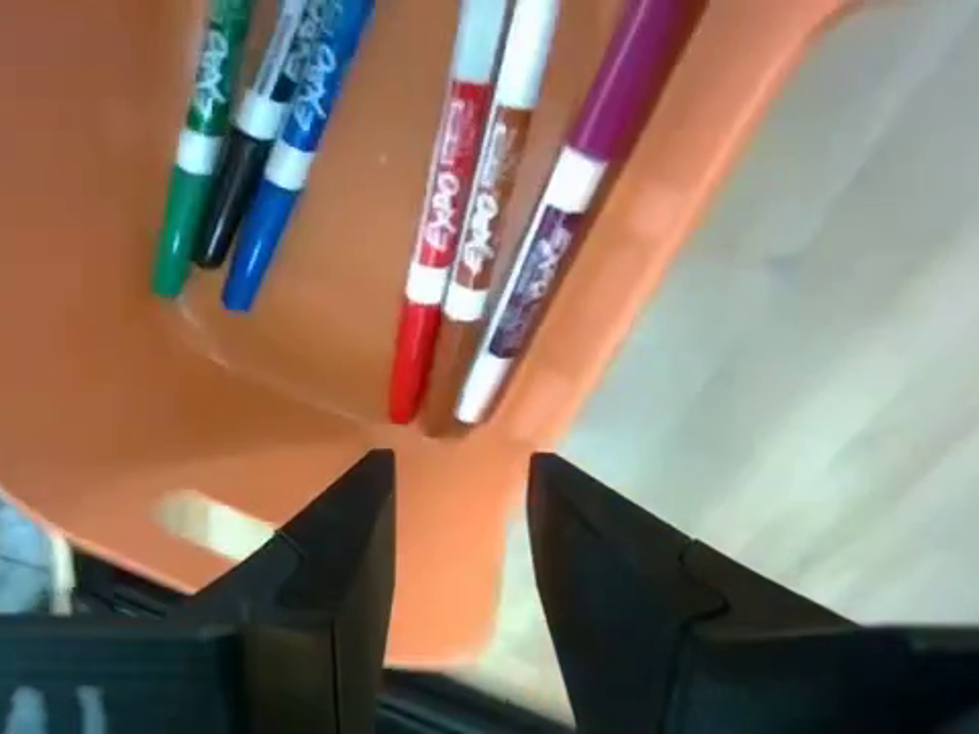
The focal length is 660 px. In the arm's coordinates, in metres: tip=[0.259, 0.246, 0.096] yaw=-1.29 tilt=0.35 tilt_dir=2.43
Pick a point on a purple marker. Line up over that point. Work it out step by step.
Purple marker: pixel (645, 62)
Going straight down, the gripper lands at: (537, 304)
Offset right in the picture: about 0.018 m
Offset up in the picture: about 0.057 m
Picture right, in the arm's axes = (cos(yaw), sin(yaw)) = (cos(-1.29), sin(-1.29)) = (0.277, -0.961)
Picture up, in the arm's axes = (-sin(yaw), cos(yaw)) = (0.961, 0.277)
Move = offset right * picture right + offset up * picture up = 0.018 * (0.277, -0.961) + 0.057 * (0.961, 0.277) = (0.060, -0.002) m
Target = tip + move = (0.259, 0.246) + (0.060, -0.002) = (0.319, 0.244) m
Length of the move = sqrt(0.060^2 + (-0.002)^2) = 0.060 m
Lined up to begin with (within 0.02 m)? 0.060 >= 0.02, so no
